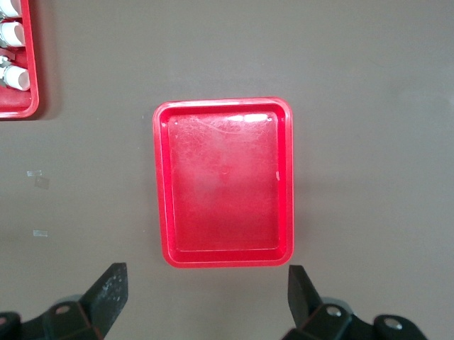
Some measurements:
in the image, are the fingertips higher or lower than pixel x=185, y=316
higher
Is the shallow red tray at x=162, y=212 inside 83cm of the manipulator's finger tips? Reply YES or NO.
YES
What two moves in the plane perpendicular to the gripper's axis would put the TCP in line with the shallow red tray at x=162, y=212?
12.0cm to the left and 6.9cm down
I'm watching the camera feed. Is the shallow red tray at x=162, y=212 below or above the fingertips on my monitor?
above
